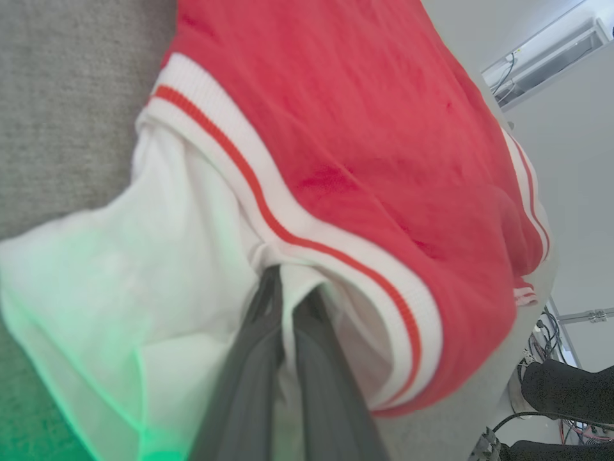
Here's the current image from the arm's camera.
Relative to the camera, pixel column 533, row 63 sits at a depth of 45 inches.
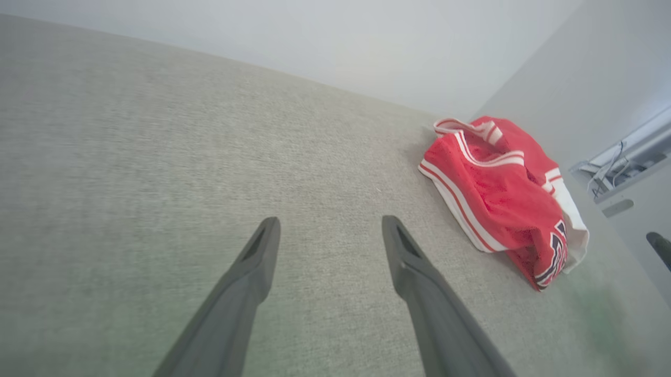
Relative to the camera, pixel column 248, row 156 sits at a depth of 8 inches.
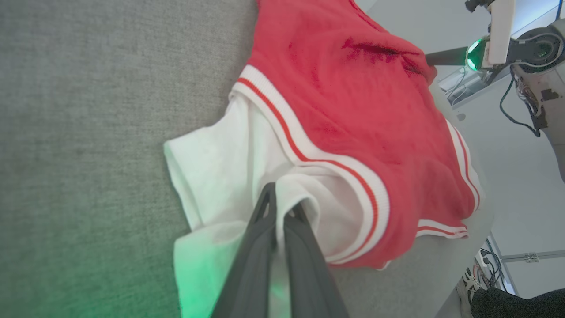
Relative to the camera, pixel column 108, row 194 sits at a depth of 3 inches.
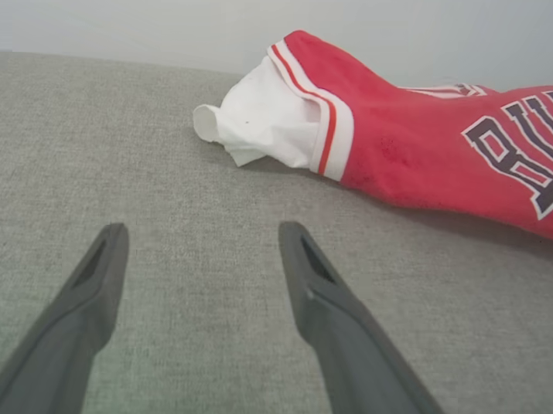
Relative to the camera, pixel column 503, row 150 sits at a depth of 9 inches.
